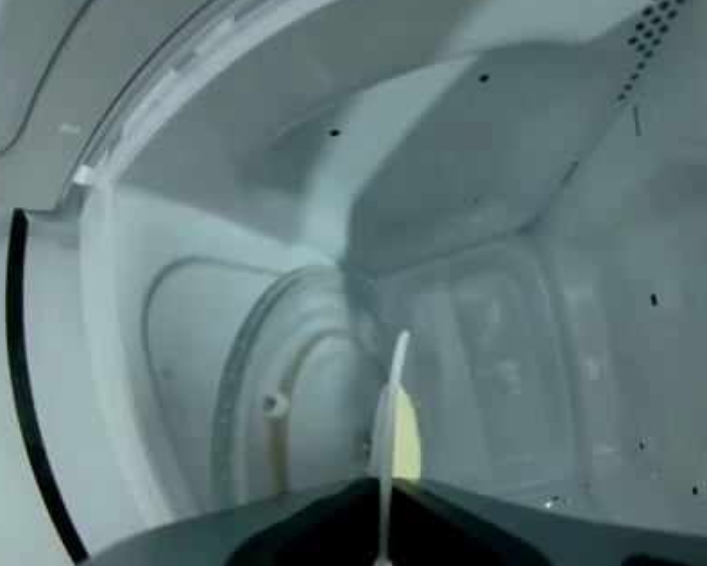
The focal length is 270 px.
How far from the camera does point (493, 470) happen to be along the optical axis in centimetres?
21.9

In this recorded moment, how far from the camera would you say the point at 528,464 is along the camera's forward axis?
0.21 m

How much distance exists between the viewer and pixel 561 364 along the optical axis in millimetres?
211

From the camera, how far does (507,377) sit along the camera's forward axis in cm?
23.1

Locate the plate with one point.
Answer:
[389, 412]

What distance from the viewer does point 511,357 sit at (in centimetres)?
23.2

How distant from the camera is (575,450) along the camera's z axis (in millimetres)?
188
